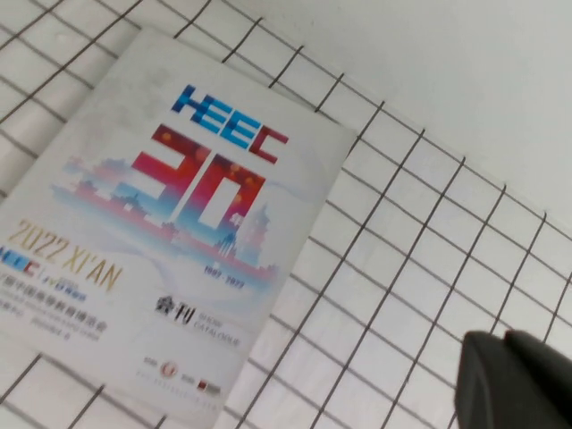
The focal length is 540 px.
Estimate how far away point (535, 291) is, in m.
0.520
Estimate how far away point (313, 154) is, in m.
0.497
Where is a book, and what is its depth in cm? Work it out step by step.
Pixel: (169, 223)
Edges: (78, 372), (232, 70)
Size in the image = sqrt((232 - 78)^2 + (372 - 70)^2) = 339 px
True size: about 29.0 cm
Depth = focal length * true size / size in the image = 540 * 29.0 / 339 = 46.2 cm
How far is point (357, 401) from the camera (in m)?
0.436
